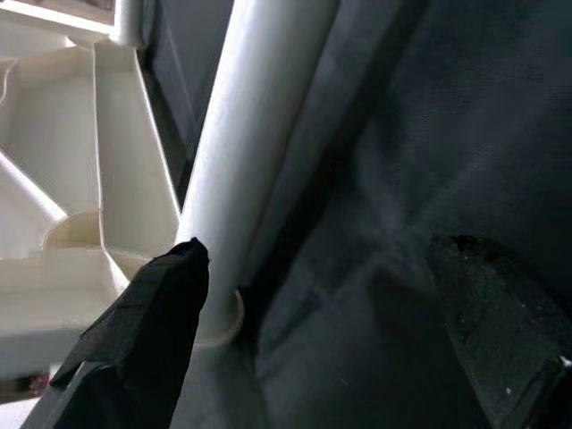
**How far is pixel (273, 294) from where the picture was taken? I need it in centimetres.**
17.7 cm

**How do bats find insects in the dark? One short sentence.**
Many bats make high-pitched calls and listen for the echoes.

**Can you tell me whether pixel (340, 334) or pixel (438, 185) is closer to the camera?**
Pixel (438, 185)

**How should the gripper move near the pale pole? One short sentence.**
Move slowly and keep the fingers clear of the pole so it isn't knocked.

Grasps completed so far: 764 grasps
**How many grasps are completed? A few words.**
764 grasps completed.

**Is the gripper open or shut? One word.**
Open

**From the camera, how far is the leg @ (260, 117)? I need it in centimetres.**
11.9 cm

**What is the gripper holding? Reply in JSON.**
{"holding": null}

